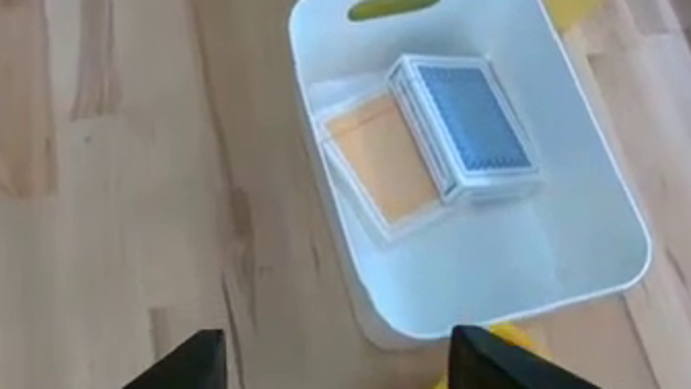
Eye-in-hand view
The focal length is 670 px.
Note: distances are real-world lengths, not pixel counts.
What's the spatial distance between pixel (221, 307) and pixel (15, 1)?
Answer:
around 25.4 cm
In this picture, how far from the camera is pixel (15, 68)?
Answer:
around 42.0 cm
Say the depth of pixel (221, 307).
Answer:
around 37.3 cm
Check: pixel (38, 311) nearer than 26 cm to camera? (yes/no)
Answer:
no
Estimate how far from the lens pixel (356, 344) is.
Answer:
around 37.4 cm
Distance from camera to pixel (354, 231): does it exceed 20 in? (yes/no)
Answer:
no
